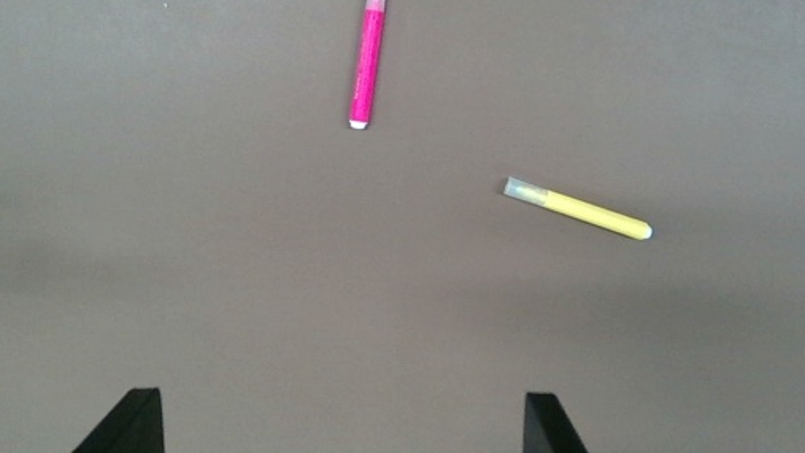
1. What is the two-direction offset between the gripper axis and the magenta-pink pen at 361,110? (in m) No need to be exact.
0.01 meters to the left, then 0.08 meters up
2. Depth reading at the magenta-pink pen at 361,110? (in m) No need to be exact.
0.52 meters
